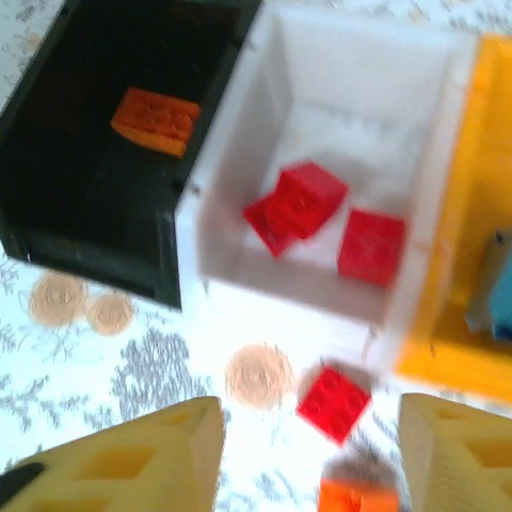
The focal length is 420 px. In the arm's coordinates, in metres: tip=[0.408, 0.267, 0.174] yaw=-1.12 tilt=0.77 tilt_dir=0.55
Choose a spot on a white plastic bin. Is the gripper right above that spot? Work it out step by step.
White plastic bin: pixel (367, 75)
Going straight down, the gripper lands at: (334, 403)
Gap right in the picture ≈ 0.028 m
Gap up in the picture ≈ 0.192 m
Picture right, in the arm's axes = (cos(yaw), sin(yaw)) = (cos(-1.12), sin(-1.12)) = (0.436, -0.900)
Picture up, in the arm's axes = (-sin(yaw), cos(yaw)) = (0.900, 0.436)
Move = gap right · picture right + gap up · picture up = 0.028 · (0.436, -0.900) + 0.192 · (0.900, 0.436) = (0.185, 0.059) m
New position = tip + move = (0.408, 0.267) + (0.185, 0.059) = (0.593, 0.326) m
Length of the move = √(0.185² + 0.059²) = 0.194 m
Lined up (within 0.02 m)? 0.194 ≥ 0.02, so no
